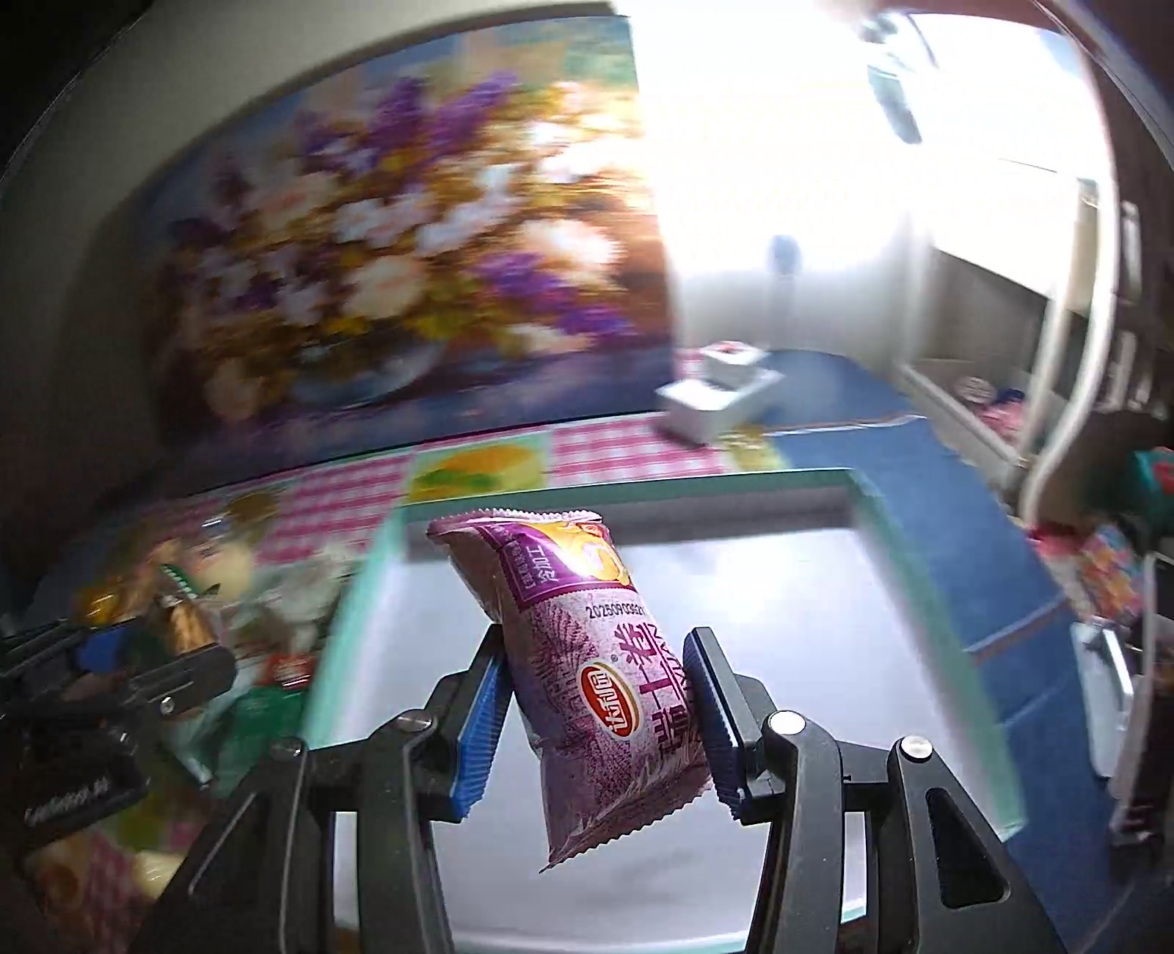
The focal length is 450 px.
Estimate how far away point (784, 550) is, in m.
0.25
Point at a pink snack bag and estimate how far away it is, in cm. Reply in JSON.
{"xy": [601, 690], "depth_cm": 8.8}
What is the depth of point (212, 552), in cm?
23.5
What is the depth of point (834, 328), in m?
0.46
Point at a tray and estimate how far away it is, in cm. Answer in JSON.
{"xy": [797, 564], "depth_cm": 23.9}
